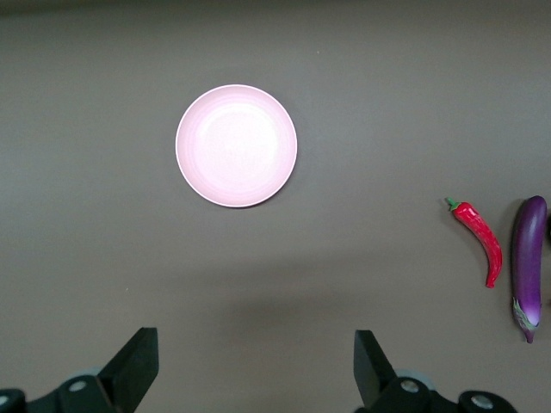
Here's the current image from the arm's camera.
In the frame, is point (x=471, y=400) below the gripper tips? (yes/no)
Yes.
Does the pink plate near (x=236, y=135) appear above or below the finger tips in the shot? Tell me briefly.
In the shot, the pink plate near (x=236, y=135) is above the finger tips.
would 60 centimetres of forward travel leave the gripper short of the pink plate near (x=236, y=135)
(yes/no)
No.
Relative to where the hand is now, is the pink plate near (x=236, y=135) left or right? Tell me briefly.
Relative to my fingers, the pink plate near (x=236, y=135) is on my left.
